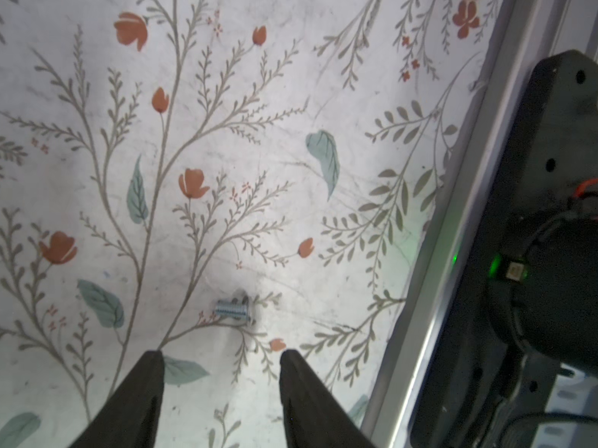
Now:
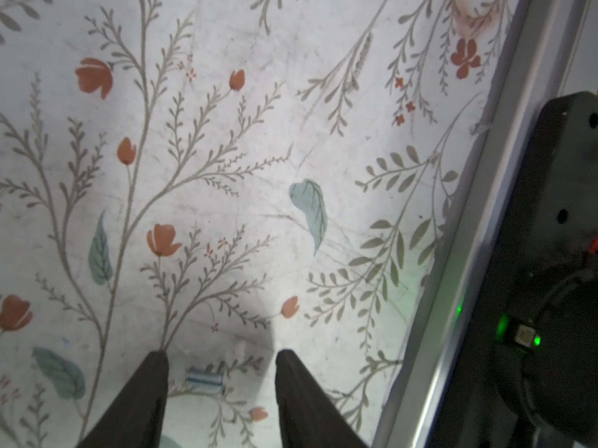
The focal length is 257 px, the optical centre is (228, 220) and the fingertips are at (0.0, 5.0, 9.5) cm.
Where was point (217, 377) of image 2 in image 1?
[241, 309]
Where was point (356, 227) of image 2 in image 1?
[365, 175]
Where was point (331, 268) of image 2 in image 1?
[343, 213]
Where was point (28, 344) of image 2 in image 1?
[73, 277]
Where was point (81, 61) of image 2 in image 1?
[119, 15]
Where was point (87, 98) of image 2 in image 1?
[124, 50]
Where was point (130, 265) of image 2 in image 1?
[164, 206]
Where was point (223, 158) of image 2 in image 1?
[247, 108]
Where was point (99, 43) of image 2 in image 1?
out of view
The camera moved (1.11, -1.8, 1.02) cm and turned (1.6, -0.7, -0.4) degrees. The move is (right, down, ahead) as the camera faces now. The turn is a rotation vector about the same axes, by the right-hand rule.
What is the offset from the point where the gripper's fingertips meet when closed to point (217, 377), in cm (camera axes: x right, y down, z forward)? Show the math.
Same point in image 1: (241, 309)
Lens distortion: small
Corrected for the turn = (241, 309) rotated by (-1.6, 0.7, 0.4) degrees = (244, 317)
Disparity in y = 317 − 377 = -60 px
Pixels from centre = 317 − 220 = 97 px
Depth = (focal length × move down − pixels from centre × move ahead) ÷ disparity = (257 × (-1.8) − 97 × 1.02) ÷ (-60) = (-462.6 − 98.94) ÷ (-60) = -561.54 ÷ (-60) = 9.4 cm
Right of the camera ≈ -0.4 cm
Down from the camera ≈ 5.4 cm
Offset = (right, down, depth) − fingertips = (-0.4, 5.4, 9.4) − (0.0, 5.0, 9.5) = (-0.4, 0.4, -0.1) cm
Would the fingertips close on that exact spot? yes
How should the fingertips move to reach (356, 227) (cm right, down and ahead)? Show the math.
Same point in image 1: (365, 175)
Lens distortion: small, but non-square pixels can throw off triangulation
Depth by eye ≈ 10.9 cm
Right of the camera = (x − centre x) × depth ÷ focal length = (356 − 228) × 10.9 ÷ 257 = 5.4 cm
Down from the camera = (y − centre y) × depth ÷ focal length = (227 − 220) × 10.9 ÷ 257 = 0.3 cm
Offset = (right, down, depth) − fingertips = (5.4, 0.3, 10.9) − (0.0, 5.0, 9.5) = (5.4, -4.7, 1.4) cm
Would the fingertips close on that exact spot? no
